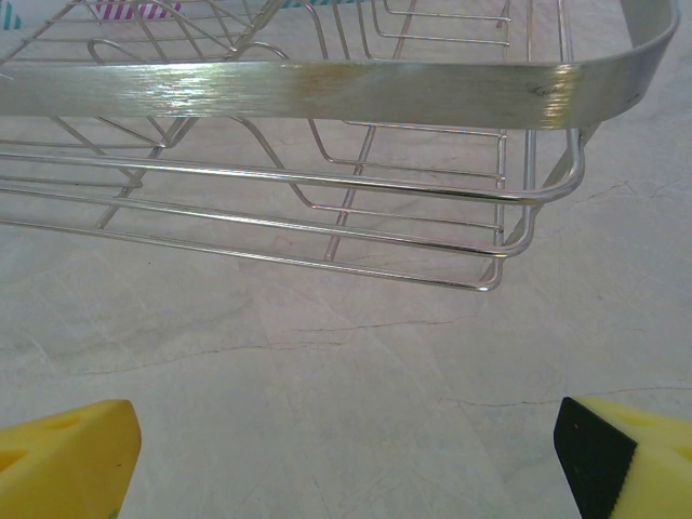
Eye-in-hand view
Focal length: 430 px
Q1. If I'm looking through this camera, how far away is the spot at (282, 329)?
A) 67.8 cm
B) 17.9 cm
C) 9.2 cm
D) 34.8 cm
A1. B

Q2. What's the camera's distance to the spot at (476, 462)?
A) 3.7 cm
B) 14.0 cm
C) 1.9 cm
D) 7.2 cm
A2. B

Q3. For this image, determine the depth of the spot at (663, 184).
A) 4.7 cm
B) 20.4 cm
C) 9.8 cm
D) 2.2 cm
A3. B

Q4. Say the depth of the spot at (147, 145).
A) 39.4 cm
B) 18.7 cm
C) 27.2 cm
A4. C

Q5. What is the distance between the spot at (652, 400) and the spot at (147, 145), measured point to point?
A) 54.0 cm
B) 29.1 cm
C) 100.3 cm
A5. B

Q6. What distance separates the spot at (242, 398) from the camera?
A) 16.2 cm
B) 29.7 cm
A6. A

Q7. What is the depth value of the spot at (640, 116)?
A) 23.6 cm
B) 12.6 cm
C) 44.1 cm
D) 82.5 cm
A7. A

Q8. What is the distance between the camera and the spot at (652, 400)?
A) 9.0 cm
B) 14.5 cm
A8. B

